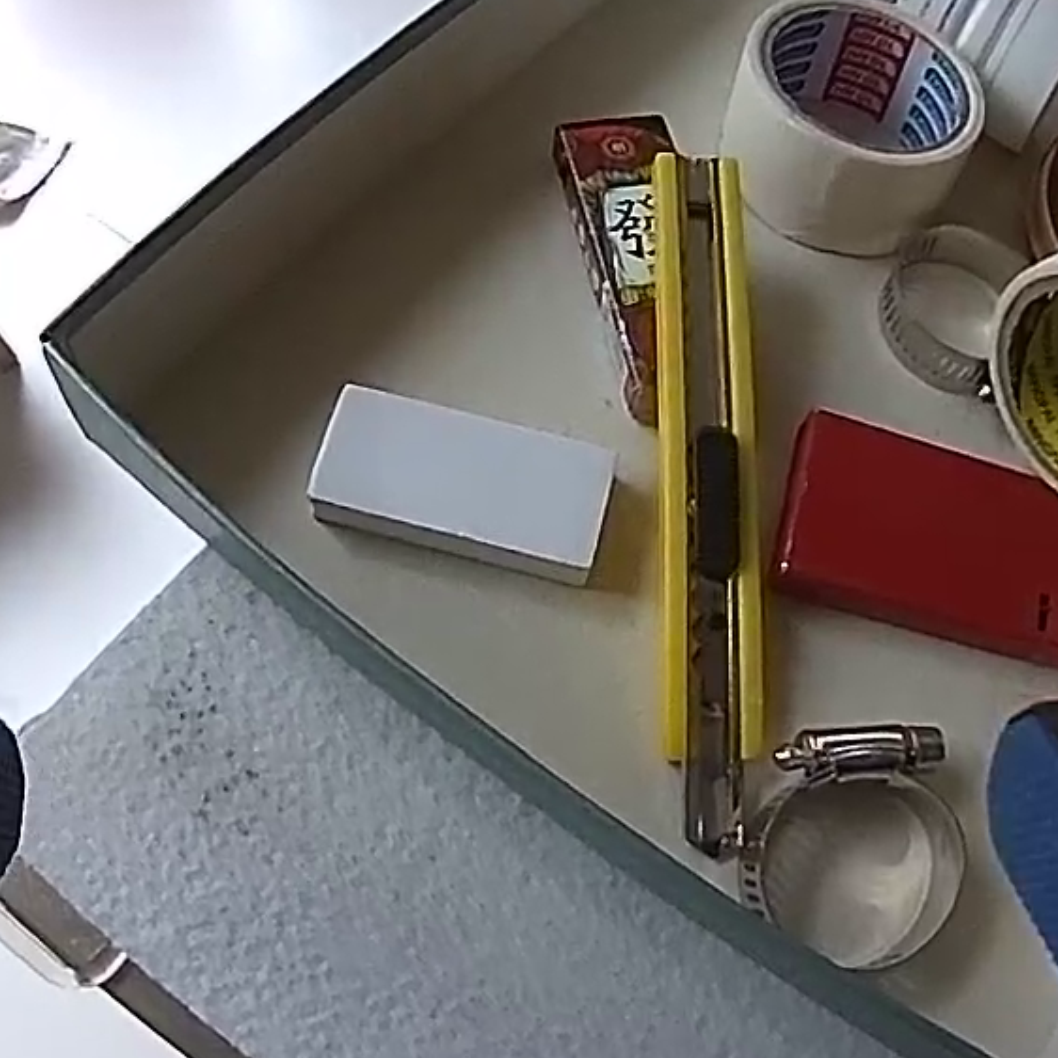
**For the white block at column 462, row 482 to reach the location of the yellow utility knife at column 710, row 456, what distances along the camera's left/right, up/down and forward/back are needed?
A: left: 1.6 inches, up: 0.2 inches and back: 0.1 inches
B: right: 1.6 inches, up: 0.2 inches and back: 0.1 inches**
B

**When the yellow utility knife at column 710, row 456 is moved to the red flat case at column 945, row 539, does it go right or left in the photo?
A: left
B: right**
B

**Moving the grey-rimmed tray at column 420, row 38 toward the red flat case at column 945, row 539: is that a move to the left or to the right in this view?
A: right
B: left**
A

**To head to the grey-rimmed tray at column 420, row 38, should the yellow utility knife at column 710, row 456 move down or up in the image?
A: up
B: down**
A

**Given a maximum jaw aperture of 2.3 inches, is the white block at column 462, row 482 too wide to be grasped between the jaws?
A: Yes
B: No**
B

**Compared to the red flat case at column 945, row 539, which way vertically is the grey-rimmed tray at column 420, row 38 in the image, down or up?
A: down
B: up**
B

